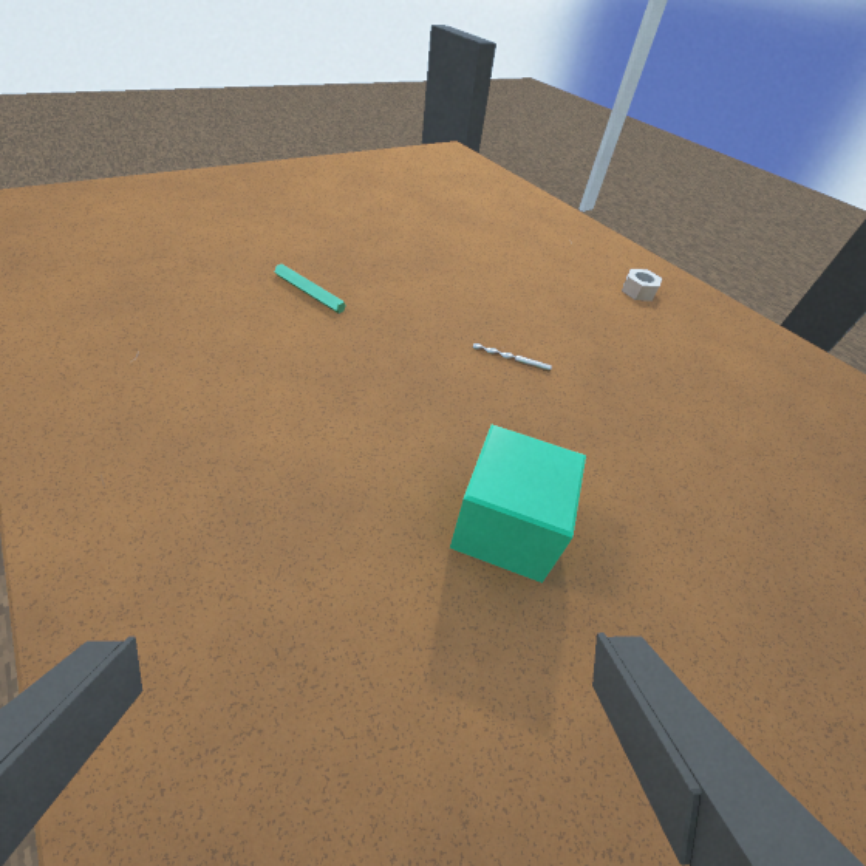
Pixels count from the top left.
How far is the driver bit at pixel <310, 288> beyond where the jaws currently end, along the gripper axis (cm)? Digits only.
26.3
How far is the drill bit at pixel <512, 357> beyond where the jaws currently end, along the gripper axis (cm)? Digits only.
23.0
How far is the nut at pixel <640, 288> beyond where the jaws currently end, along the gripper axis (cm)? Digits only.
30.3
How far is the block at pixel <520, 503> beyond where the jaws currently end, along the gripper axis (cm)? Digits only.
9.2
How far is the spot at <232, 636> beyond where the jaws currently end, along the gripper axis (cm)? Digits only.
8.2
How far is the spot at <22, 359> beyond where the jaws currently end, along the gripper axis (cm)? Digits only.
19.1
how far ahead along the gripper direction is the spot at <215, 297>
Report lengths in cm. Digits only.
25.6
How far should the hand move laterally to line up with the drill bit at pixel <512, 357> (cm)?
6.9 right
